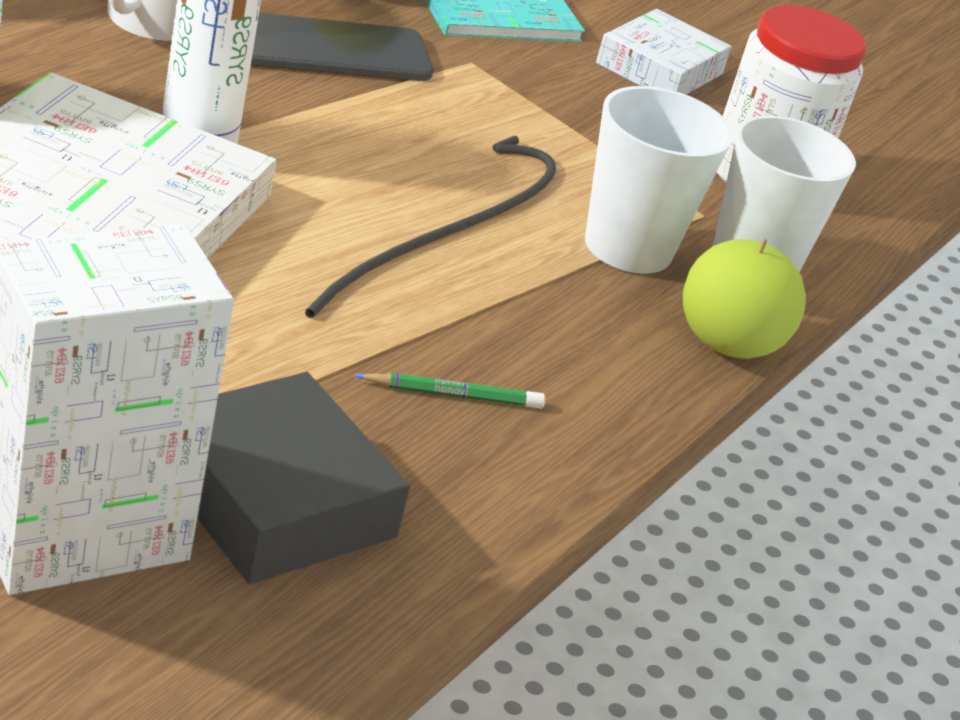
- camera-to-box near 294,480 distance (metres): 0.98
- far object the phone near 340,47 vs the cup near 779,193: phone
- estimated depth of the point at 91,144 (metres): 1.21
